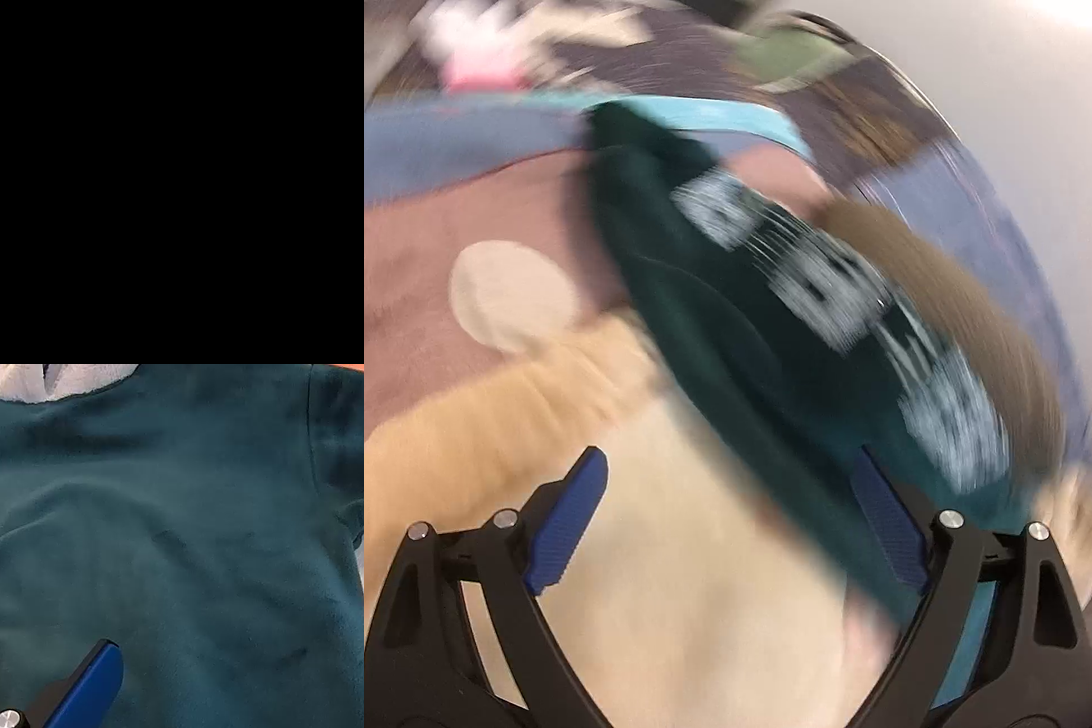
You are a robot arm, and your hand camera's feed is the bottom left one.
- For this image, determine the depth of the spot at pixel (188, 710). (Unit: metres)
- 0.157m
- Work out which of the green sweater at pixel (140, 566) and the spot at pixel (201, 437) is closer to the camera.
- the green sweater at pixel (140, 566)
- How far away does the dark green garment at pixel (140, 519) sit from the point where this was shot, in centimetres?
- 26.4cm
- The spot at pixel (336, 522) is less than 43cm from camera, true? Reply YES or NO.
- YES
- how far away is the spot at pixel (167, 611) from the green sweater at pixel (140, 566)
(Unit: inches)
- 1.6in
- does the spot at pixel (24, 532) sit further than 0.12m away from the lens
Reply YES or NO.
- YES
